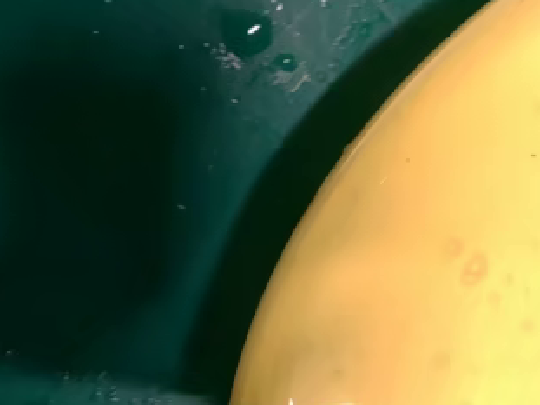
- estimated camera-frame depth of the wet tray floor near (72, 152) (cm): 9.0
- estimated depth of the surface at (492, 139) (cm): 10.2
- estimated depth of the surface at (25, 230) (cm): 9.2
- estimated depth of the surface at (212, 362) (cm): 10.3
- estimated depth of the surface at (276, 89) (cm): 9.3
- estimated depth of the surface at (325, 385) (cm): 10.5
